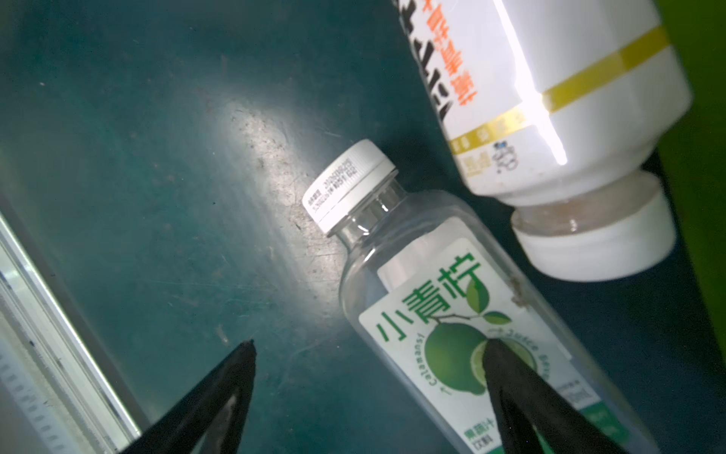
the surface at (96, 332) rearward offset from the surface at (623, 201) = 14 cm
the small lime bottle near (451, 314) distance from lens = 10 cm
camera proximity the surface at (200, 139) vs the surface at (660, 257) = the surface at (660, 257)
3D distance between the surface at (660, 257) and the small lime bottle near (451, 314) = 6 cm
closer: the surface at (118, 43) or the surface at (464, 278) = the surface at (464, 278)
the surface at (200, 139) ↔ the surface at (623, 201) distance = 19 cm
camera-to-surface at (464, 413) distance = 11 cm
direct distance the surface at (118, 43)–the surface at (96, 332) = 21 cm
